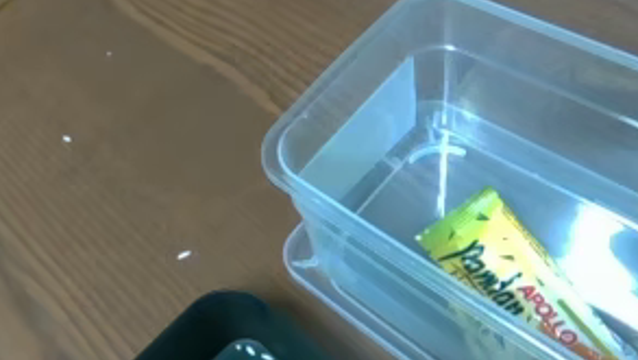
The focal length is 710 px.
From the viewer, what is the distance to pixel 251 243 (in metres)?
0.40

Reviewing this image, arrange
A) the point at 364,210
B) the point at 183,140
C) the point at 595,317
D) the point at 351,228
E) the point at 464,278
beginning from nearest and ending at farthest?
the point at 351,228 < the point at 595,317 < the point at 464,278 < the point at 364,210 < the point at 183,140

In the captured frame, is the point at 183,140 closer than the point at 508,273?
No

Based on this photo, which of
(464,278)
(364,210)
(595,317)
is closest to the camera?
(595,317)

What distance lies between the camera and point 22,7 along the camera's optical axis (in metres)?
0.55

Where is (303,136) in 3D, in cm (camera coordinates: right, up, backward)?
(-0.8, 2.0, -32.0)

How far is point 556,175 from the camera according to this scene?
39.3cm

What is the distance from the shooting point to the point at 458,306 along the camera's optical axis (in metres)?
0.28

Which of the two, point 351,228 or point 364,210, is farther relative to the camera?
point 364,210

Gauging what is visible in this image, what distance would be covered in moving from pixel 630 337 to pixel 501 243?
2.64 inches

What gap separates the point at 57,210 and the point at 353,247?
0.702 feet

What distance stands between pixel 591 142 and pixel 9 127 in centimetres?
36.4

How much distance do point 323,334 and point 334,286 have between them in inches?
0.99

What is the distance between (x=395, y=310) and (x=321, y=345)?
0.04m

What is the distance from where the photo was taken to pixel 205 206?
1.378 feet

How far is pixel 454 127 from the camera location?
1.358 feet

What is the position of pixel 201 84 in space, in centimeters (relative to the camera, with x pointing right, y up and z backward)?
(-8.1, 6.5, -47.6)

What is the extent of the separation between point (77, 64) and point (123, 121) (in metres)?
0.07

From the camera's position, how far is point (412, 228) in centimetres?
39.5

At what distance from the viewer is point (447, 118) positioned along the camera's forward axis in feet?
1.35

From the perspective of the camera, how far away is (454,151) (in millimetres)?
414

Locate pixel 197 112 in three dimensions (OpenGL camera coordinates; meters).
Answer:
(-0.082, 0.045, -0.462)

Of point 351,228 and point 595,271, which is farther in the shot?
point 595,271
